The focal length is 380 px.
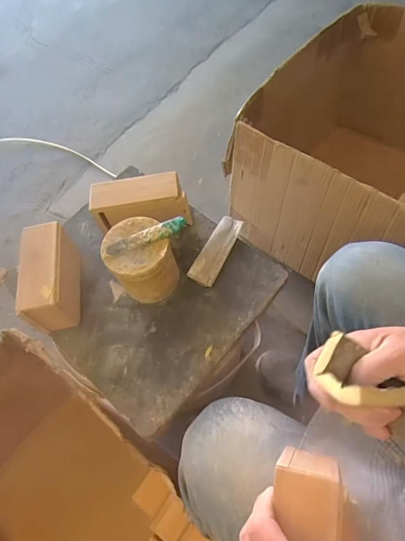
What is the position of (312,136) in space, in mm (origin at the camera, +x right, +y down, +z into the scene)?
(302, -367, 1015)

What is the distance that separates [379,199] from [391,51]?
423mm

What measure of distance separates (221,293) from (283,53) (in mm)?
1042

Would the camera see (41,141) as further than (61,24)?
No

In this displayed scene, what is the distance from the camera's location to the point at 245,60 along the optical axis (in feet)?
4.110

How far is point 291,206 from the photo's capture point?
0.702m

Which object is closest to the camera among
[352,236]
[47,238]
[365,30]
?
[47,238]

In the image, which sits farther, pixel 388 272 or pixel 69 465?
pixel 69 465

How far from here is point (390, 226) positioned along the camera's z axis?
1.922 ft

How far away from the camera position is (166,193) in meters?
0.519

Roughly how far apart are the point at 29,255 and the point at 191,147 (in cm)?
78.8

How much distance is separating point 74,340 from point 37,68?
1.312 m

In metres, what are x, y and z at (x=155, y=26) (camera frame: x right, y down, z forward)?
(-0.171, -0.888, 1.354)

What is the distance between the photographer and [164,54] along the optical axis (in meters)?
1.357

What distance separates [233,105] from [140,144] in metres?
0.319

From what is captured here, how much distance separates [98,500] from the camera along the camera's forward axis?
795mm

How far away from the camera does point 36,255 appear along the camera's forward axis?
49.8cm

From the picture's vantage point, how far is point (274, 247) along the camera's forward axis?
790 mm

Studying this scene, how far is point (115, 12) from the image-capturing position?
160.6cm

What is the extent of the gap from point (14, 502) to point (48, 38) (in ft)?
5.261

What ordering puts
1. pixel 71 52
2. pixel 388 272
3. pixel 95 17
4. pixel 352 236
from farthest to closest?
pixel 95 17 → pixel 71 52 → pixel 352 236 → pixel 388 272

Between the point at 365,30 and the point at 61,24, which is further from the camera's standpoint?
the point at 61,24

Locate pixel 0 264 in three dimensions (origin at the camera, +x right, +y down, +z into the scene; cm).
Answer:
(-54.2, -1.9, 104.2)
